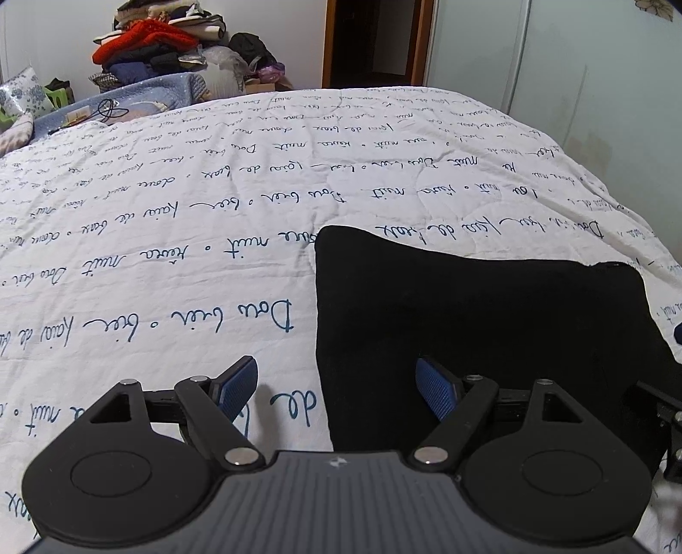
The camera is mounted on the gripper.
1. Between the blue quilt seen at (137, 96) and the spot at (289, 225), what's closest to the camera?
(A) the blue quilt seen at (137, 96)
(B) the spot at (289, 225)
B
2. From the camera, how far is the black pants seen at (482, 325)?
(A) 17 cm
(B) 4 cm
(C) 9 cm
A
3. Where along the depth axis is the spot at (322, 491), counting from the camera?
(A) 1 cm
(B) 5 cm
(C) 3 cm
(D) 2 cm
B
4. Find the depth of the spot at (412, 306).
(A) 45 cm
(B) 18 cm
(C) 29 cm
B
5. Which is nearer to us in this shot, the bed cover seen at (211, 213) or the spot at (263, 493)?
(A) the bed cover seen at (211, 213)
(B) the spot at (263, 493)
B
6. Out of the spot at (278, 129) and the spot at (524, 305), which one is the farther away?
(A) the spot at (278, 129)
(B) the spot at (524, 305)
A
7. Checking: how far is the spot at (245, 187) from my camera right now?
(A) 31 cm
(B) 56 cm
A
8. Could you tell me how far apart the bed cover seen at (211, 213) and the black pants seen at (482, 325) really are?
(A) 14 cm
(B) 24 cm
B
